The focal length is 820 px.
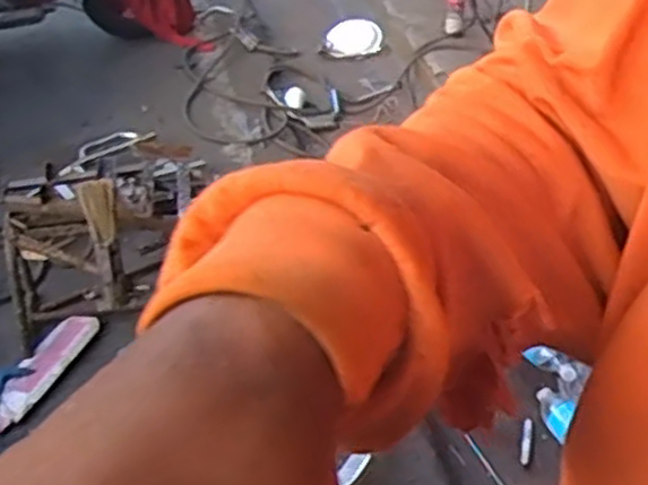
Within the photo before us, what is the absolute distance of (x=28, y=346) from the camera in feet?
5.802

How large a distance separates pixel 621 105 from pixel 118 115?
257.8 cm

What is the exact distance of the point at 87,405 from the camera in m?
0.172

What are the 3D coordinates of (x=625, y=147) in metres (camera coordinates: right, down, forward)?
(0.102, -0.032, 0.281)

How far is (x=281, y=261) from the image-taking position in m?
0.199

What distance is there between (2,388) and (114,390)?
1.647 metres

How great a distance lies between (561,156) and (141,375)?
0.576ft

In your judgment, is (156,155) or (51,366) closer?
(51,366)

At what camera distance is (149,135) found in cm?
252.0

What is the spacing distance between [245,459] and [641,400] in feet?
0.522

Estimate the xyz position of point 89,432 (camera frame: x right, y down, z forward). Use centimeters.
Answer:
(-4.8, 3.9, 16.6)

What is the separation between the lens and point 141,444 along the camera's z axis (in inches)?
6.41

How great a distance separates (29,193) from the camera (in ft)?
5.863

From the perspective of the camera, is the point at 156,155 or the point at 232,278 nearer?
the point at 232,278

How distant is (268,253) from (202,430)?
0.172 ft

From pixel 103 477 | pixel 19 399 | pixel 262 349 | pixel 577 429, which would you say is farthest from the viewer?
pixel 19 399

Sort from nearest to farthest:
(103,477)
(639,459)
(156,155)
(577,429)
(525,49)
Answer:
(103,477), (639,459), (525,49), (577,429), (156,155)

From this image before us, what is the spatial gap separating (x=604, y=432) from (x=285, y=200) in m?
0.159

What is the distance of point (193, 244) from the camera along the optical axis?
0.793 feet

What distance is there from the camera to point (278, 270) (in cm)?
19.6

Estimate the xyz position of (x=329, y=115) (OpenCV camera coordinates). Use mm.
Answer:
(19, -449, 2907)

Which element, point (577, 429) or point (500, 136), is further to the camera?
point (577, 429)

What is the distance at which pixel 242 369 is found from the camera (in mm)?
176
